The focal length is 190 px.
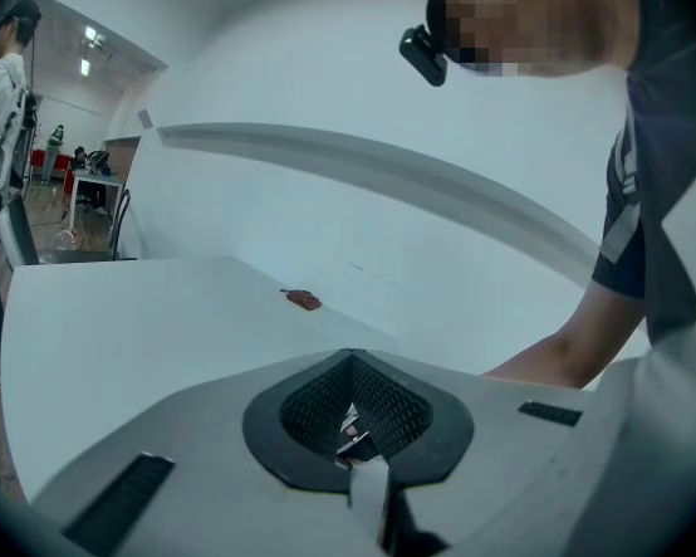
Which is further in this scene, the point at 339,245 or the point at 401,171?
the point at 339,245

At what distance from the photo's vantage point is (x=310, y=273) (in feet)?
2.766

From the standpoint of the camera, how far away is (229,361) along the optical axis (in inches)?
15.50

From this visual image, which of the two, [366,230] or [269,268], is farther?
[269,268]

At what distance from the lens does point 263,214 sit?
87.0 cm

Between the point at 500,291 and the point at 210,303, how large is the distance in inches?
40.96

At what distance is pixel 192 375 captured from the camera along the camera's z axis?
30.8 centimetres

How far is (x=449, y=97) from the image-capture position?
46.6 cm

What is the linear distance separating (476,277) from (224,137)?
60.87 inches

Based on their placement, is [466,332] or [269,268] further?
[269,268]

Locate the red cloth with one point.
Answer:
[304,299]

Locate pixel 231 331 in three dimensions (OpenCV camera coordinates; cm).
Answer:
(-33.0, 15.7, 48.8)

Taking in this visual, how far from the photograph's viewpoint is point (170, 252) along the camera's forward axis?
1.122 m

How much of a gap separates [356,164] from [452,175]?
39.4cm

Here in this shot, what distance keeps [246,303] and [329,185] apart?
591 mm

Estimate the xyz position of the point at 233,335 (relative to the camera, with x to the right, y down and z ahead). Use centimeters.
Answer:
(-32.0, 16.5, 47.9)

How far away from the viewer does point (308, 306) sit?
0.822 m

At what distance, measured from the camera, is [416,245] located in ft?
2.281
